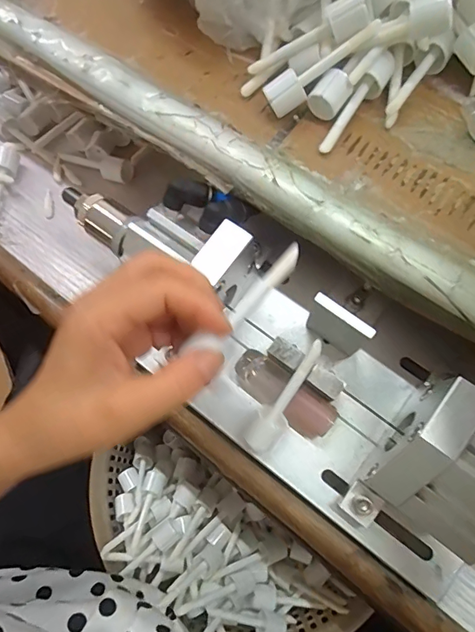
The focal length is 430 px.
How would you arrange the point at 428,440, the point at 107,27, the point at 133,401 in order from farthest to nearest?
the point at 107,27, the point at 428,440, the point at 133,401

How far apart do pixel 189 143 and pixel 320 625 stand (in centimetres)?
42.4

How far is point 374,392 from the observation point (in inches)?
11.17

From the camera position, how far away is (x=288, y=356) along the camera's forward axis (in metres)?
0.258

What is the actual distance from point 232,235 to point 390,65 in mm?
152

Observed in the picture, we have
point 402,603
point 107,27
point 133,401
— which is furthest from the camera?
point 107,27

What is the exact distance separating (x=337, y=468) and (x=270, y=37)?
285 mm

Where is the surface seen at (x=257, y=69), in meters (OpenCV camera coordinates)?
(0.013, -0.159, 0.278)

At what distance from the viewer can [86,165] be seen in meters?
0.389

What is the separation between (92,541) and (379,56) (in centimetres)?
45.2

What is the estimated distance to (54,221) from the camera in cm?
37.1

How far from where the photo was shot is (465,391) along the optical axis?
0.213 metres

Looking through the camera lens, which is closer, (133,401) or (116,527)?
(133,401)

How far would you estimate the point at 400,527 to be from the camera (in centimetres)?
26.1

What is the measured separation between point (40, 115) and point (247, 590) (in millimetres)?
475

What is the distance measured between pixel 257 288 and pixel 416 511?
0.151 m

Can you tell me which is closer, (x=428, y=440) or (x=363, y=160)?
(x=428, y=440)

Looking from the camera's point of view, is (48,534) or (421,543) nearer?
(421,543)

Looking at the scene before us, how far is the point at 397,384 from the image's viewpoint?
0.283 metres

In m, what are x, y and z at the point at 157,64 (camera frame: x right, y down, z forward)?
(-0.056, -0.178, 0.303)

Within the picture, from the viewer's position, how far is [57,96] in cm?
30.5

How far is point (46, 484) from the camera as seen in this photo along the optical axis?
413mm

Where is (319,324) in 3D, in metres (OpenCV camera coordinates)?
(0.055, 0.006, 0.287)
